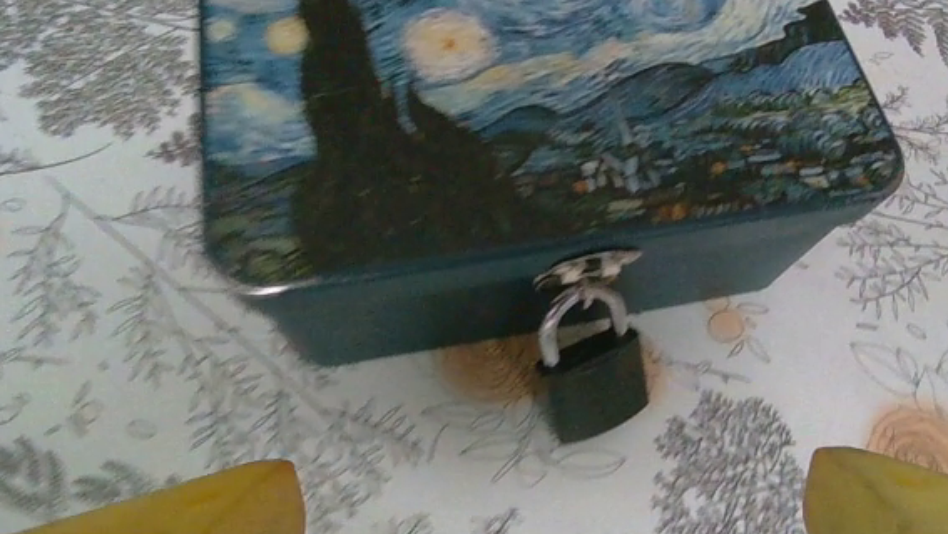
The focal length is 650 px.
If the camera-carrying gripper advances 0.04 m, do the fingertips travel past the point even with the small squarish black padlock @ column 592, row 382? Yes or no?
no
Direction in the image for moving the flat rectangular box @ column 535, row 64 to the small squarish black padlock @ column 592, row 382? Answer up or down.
down
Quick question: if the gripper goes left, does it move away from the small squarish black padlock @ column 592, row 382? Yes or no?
yes
